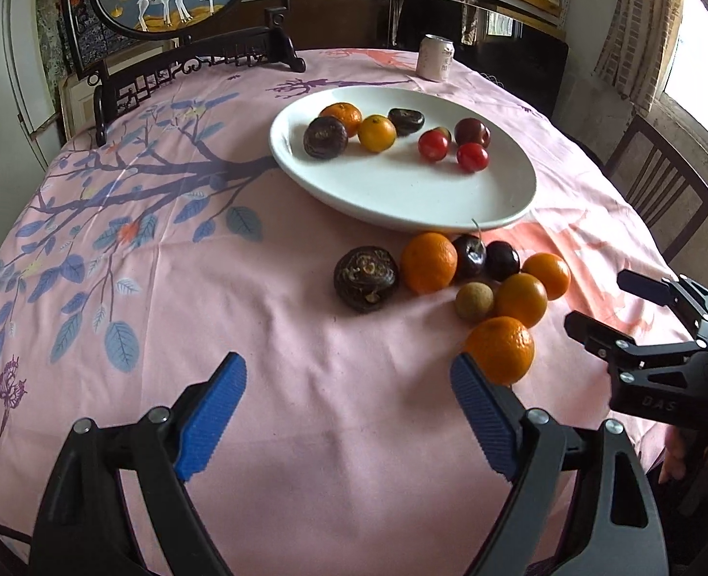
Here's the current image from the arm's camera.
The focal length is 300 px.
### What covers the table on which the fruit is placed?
A pink patterned tablecloth

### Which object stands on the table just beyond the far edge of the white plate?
A drink can

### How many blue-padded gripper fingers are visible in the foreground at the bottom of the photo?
There are two blue-padded gripper fingers in the foreground.

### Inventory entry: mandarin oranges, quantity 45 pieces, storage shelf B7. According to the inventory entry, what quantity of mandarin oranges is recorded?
The recorded quantity of mandarin oranges is 45 pieces.

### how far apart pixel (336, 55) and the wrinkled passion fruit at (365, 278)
Around 0.608 m.

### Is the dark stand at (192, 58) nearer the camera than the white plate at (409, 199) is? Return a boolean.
False

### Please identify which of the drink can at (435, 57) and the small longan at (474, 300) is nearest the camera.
The small longan.

